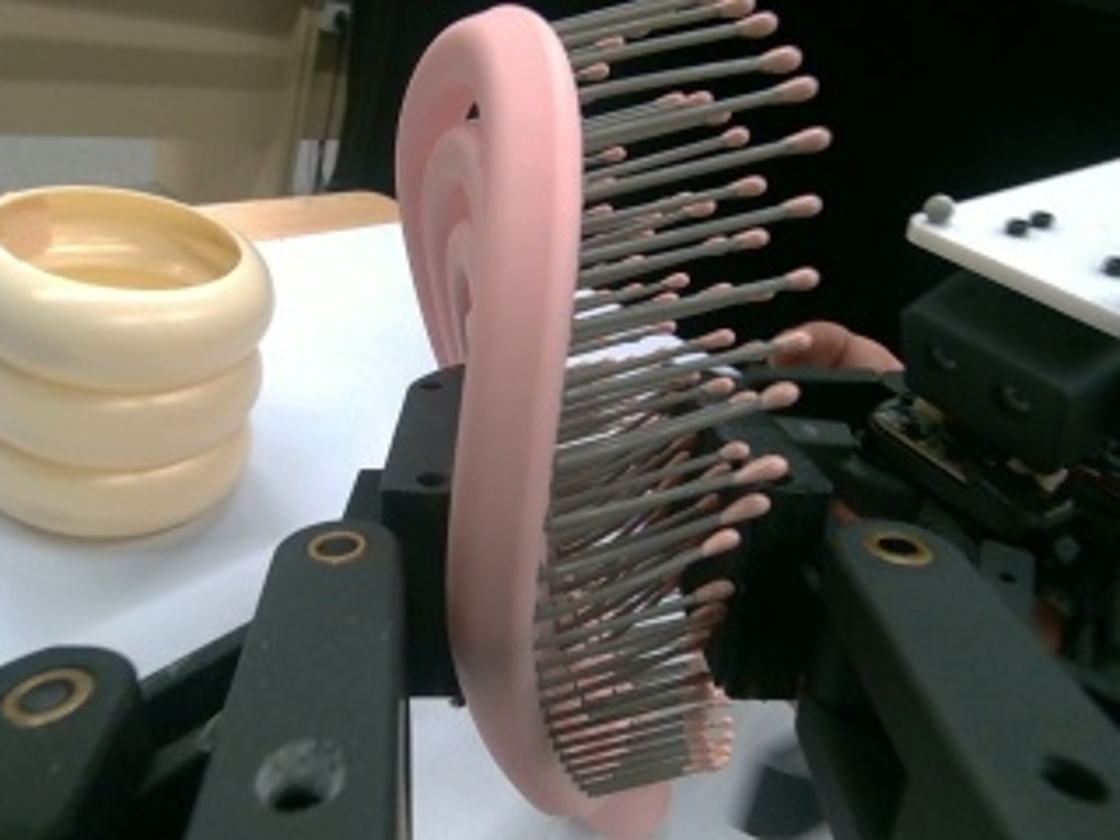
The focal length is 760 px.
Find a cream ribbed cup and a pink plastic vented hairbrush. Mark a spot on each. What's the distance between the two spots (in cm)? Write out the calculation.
Cream ribbed cup: at (113, 421), depth ~ 24.3 cm
Pink plastic vented hairbrush: at (540, 148), depth ~ 6.7 cm
Offset across the image ~ 12.8 cm
Depth offset = 24.3 - 6.7 = 17.6 cm
Total distance = sqrt(offset across the image**2 + depth offset**2) = sqrt(12.8**2 + 17.6**2) = 21.8 cm
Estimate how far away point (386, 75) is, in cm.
140.0
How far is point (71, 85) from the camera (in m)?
1.441
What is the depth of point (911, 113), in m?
1.017
